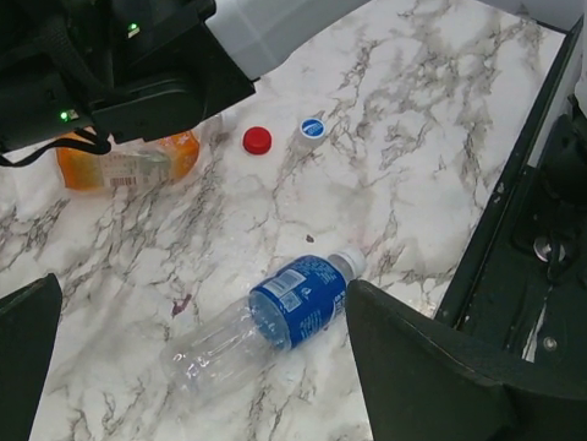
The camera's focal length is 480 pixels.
Turn the image upside down: which of the red cap at column 257, row 141 or the blue-labelled bottle at column 213, row 359 would now appear higher?
=> The blue-labelled bottle
Suppose the red cap at column 257, row 141 is slid to the right in the camera's view while the gripper stays still. Relative to the gripper, is the red cap at column 257, row 141 moving away from it or toward it?
=> Away from it
